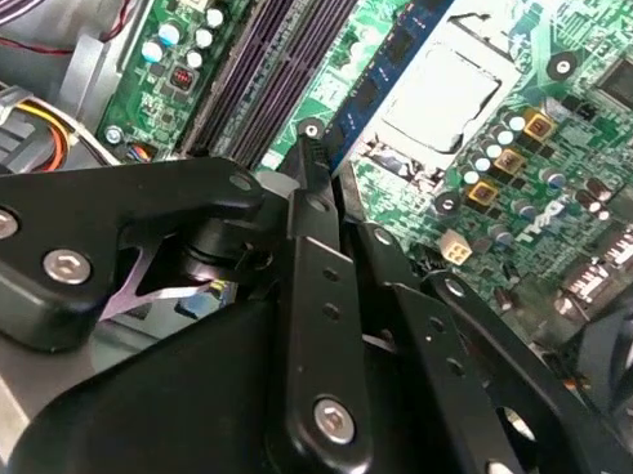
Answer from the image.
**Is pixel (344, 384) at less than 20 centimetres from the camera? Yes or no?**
yes

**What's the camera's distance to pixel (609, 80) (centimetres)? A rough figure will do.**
21 centimetres or so.

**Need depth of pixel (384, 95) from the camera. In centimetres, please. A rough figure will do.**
Around 15 centimetres.

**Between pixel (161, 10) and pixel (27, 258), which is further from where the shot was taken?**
Pixel (161, 10) lies farther out.

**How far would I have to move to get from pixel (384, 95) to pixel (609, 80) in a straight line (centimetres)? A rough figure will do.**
~12 centimetres

